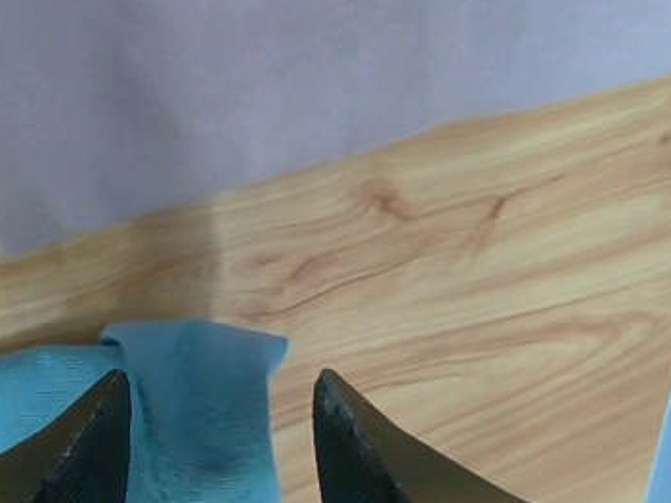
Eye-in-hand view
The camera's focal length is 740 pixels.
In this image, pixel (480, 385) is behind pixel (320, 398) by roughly 4.3 inches.
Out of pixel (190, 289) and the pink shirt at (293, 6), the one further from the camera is pixel (190, 289).
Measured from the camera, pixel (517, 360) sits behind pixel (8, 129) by 5.2 inches.
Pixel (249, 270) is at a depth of 7.3 inches.
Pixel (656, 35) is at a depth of 7.6 inches.
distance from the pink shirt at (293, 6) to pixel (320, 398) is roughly 2.9 inches
